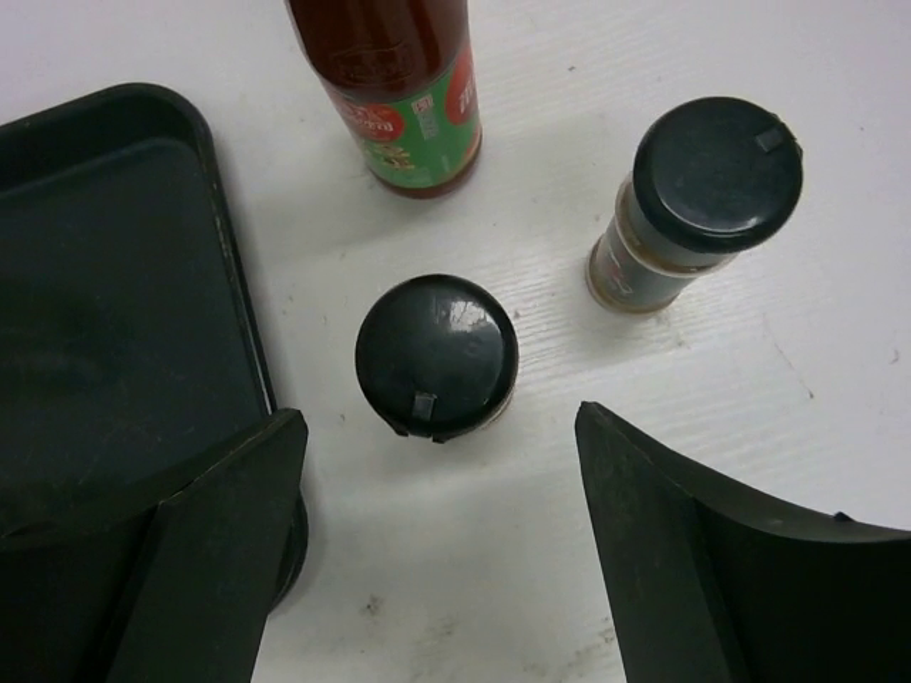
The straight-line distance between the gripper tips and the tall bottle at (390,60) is 4.0 in.
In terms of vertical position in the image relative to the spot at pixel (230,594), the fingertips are further up.
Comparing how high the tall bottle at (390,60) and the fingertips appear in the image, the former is higher.
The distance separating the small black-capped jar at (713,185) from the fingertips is 3.6 in.
